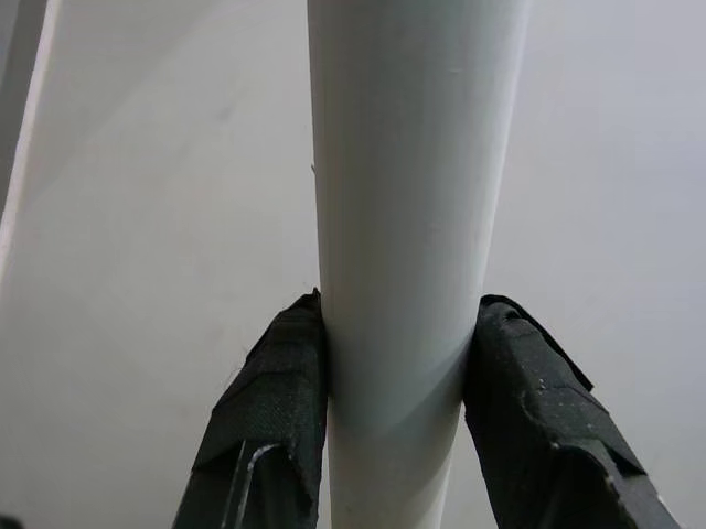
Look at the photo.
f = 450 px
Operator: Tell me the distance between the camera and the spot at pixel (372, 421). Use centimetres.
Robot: 9 cm
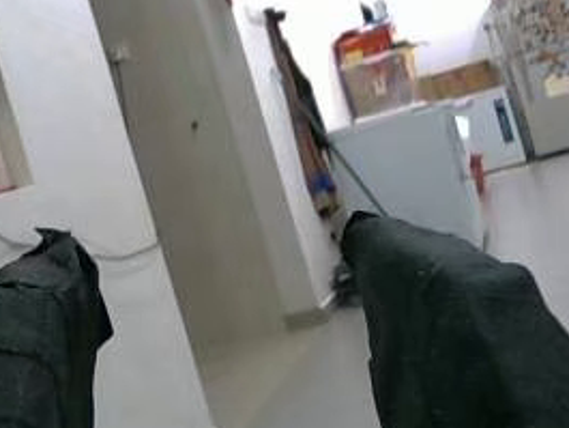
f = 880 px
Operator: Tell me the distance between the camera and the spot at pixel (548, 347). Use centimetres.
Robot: 7 cm
